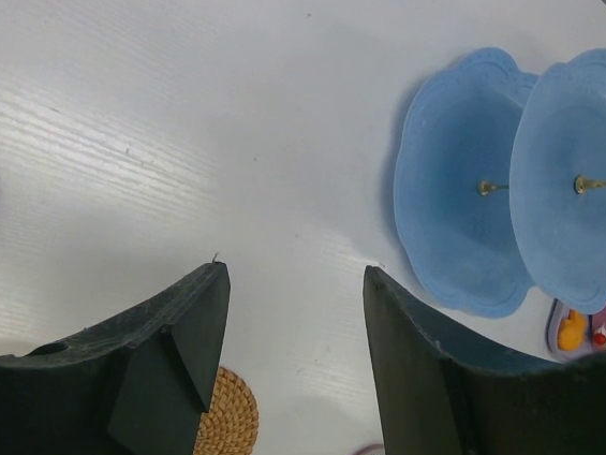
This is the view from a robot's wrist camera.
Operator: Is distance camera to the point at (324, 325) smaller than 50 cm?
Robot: Yes
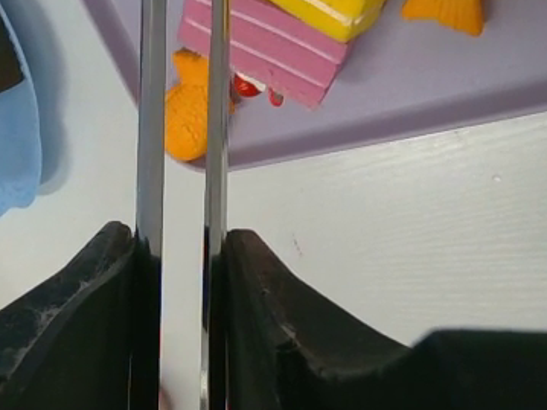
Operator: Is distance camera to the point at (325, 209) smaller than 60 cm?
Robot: Yes
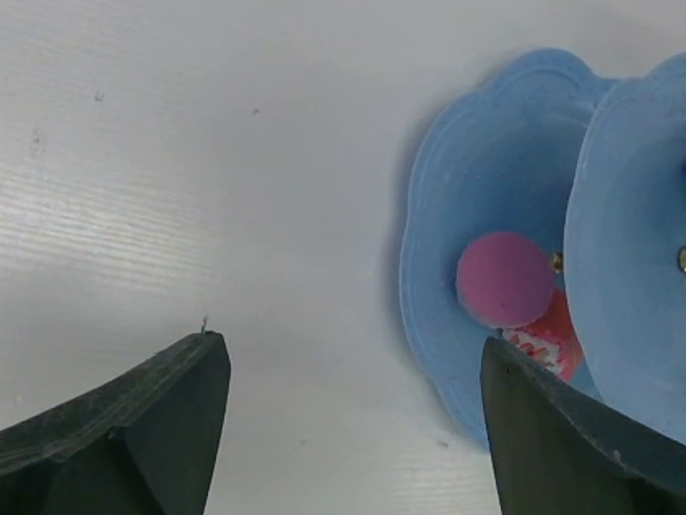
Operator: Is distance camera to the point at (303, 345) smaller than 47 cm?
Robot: Yes
